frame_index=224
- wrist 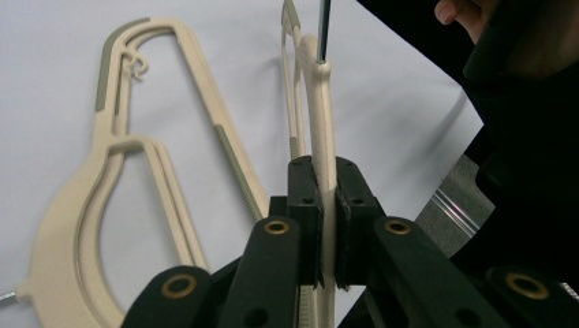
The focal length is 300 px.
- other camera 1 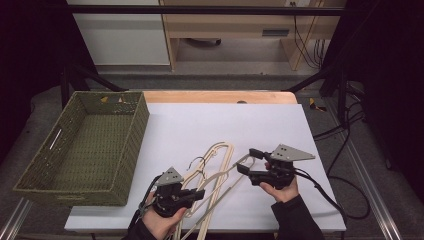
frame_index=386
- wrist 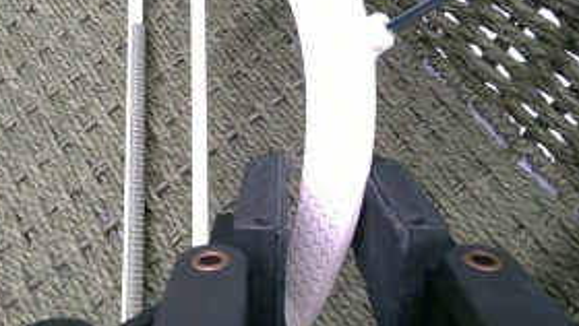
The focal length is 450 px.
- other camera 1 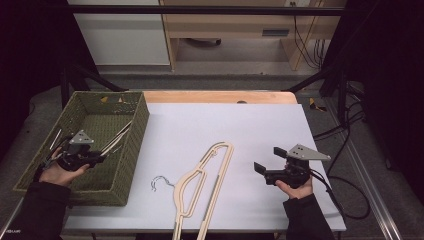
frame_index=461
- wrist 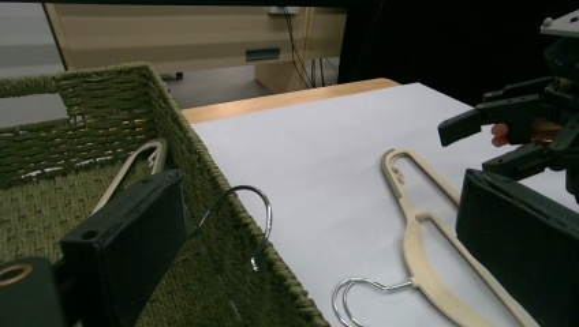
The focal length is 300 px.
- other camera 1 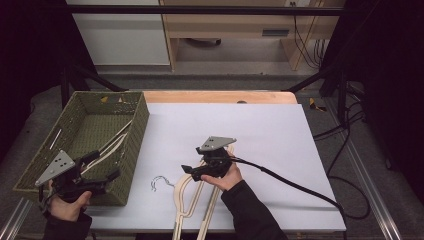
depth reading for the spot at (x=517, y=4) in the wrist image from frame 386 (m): 0.13
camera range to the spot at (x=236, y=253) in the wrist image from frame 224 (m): 0.19
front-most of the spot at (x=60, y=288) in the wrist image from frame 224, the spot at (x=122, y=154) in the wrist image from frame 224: spot at (x=60, y=288) in the wrist image from frame 224
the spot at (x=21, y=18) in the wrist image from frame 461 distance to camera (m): 1.02
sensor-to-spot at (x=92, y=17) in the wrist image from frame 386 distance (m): 0.22
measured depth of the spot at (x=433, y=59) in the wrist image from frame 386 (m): 0.19
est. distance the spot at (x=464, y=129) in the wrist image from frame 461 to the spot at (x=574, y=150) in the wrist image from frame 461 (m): 0.09
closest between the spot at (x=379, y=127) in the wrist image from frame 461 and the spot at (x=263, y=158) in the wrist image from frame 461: spot at (x=263, y=158) in the wrist image from frame 461
